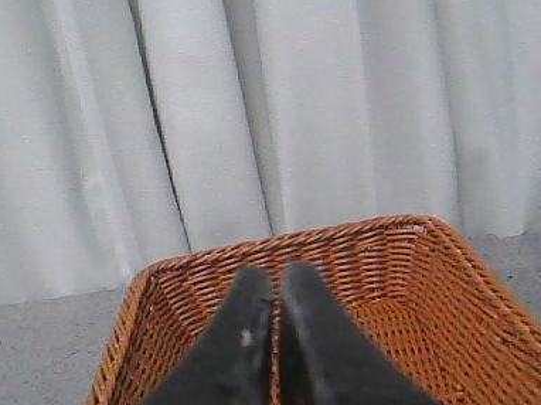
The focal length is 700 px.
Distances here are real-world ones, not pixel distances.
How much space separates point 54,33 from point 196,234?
23.4cm

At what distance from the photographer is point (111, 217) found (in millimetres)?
691

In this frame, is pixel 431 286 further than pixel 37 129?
No

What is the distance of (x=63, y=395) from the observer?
532 millimetres

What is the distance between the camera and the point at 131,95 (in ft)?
2.113

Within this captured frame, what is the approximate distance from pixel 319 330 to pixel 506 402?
1.046 feet

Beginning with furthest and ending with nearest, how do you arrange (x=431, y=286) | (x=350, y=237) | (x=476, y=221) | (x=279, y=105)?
1. (x=476, y=221)
2. (x=279, y=105)
3. (x=350, y=237)
4. (x=431, y=286)

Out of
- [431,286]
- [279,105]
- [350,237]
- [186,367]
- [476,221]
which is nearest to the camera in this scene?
[186,367]

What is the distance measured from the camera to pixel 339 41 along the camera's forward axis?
2.057 ft

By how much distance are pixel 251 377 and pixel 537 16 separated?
60.2cm

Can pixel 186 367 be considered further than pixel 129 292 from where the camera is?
No

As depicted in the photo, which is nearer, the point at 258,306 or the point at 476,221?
the point at 258,306

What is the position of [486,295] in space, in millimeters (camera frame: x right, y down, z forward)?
(128, 55, 421)

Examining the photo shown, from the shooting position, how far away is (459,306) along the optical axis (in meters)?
0.456

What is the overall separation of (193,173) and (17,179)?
0.569ft

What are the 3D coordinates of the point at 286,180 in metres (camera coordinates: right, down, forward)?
(0.016, -0.021, 0.678)

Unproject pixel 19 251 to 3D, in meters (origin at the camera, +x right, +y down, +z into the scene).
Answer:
(-0.254, 0.049, 0.713)

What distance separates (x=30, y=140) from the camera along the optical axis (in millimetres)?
669

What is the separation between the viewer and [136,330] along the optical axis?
0.476 m

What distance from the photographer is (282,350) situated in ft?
0.338

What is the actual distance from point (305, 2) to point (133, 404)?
37.5 cm

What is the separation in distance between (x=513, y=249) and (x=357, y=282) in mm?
174

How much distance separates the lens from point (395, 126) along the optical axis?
25.90 inches
